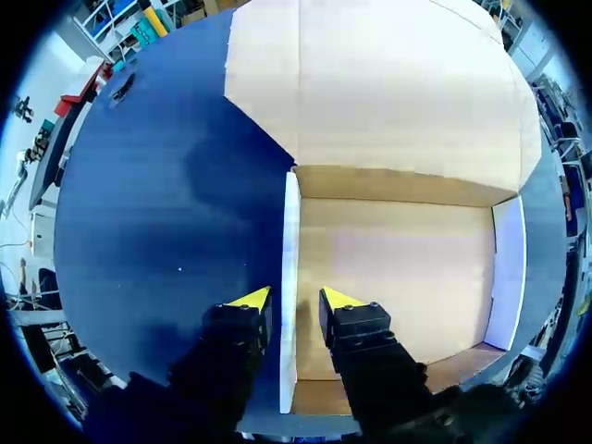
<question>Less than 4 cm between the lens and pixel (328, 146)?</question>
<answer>no</answer>
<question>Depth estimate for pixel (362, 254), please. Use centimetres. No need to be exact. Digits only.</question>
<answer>12</answer>
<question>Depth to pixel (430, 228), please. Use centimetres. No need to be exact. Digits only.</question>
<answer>12</answer>
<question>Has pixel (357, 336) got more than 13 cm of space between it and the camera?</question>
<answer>no</answer>
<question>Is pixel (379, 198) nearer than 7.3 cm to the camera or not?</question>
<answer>no</answer>
